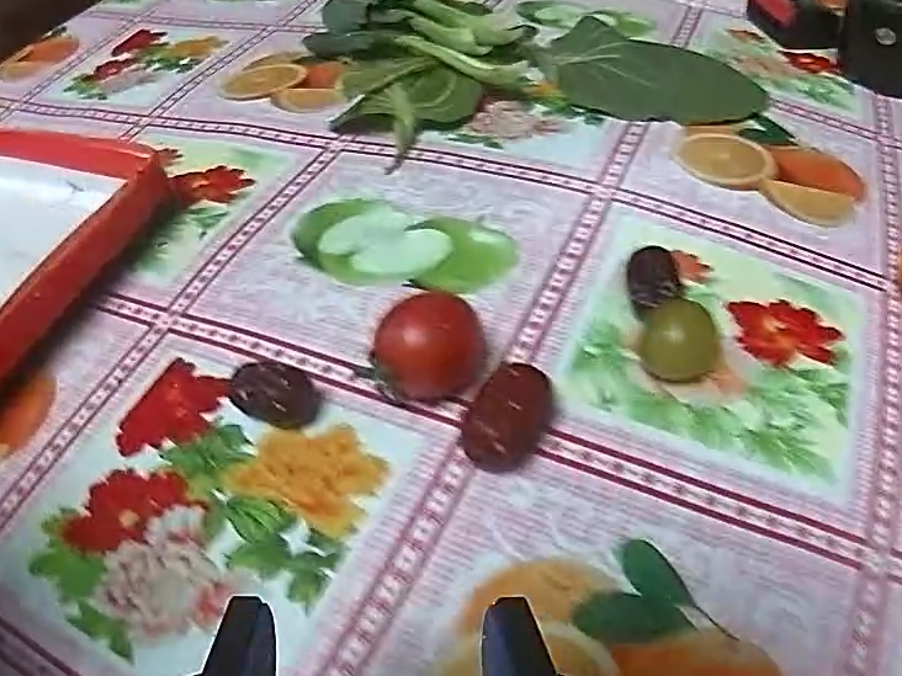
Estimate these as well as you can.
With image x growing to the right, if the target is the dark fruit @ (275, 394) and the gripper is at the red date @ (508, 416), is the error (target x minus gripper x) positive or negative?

Negative

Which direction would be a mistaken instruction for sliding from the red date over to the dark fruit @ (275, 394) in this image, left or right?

Right

